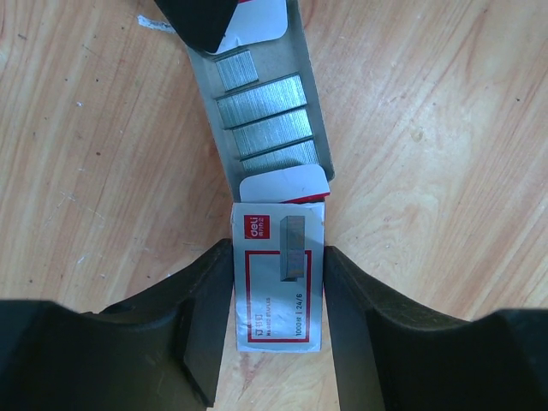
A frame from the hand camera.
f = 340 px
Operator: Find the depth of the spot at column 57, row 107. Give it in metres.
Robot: 0.134
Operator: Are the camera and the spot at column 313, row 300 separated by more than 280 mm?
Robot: no
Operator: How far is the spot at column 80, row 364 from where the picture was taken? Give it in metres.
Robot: 0.043
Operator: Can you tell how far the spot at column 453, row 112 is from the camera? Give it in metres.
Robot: 0.138
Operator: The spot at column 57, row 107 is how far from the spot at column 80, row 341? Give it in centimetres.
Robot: 12.6
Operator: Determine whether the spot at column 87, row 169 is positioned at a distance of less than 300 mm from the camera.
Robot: yes
